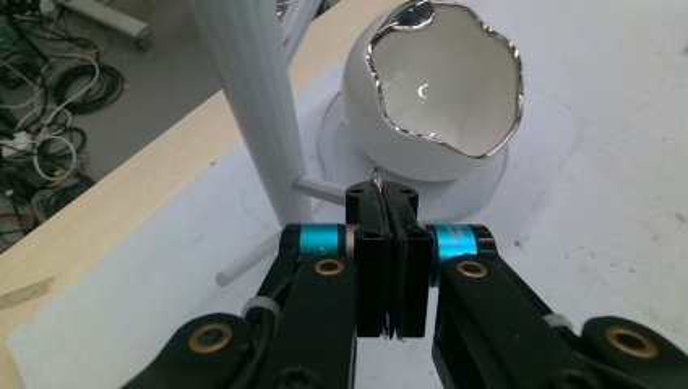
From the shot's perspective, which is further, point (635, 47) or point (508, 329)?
point (635, 47)

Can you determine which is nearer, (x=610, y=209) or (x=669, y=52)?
(x=610, y=209)

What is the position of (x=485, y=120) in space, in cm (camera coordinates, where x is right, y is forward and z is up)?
(11.4, 28.2, 6.0)

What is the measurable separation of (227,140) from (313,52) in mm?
145

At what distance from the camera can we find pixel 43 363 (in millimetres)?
236

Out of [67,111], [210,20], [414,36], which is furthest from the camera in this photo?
[67,111]

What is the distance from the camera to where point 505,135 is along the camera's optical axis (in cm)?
25.0

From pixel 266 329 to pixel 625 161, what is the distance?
0.380m

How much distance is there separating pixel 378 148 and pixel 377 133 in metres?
0.013

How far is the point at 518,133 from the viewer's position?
33.4cm

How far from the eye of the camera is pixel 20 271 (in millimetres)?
285

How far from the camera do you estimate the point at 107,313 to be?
0.829ft

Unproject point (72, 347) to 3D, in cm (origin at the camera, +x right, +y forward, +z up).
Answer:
(-18.8, 24.1, -10.6)

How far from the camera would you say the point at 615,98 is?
357 mm

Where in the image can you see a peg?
(323, 192)

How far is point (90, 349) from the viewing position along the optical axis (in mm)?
241

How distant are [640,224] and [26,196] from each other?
4.383 ft

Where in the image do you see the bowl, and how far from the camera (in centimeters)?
[442, 89], 29.4 centimeters

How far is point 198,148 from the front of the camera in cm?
34.1
